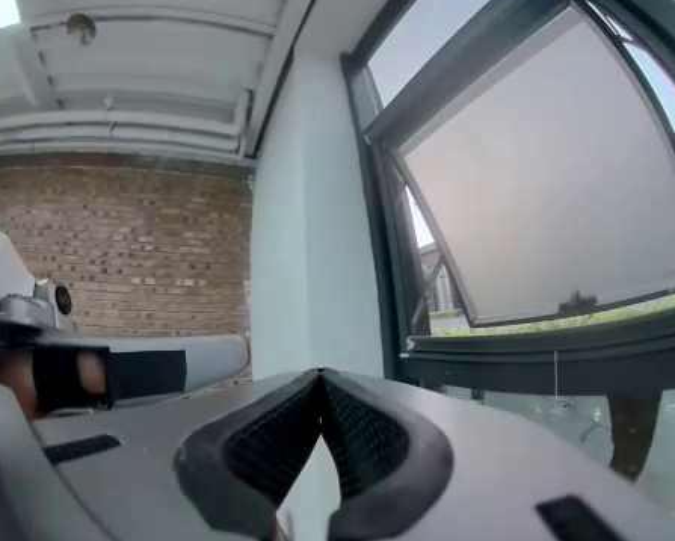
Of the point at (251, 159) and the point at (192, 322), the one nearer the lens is the point at (192, 322).
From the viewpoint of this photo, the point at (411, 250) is 0.78 meters away.
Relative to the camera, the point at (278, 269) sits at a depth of 0.88 meters.
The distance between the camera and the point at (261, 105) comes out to 1.35 meters.
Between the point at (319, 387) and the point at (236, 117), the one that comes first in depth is the point at (319, 387).
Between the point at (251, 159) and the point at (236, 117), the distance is 0.41 meters.
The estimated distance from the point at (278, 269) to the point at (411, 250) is 0.51 meters.
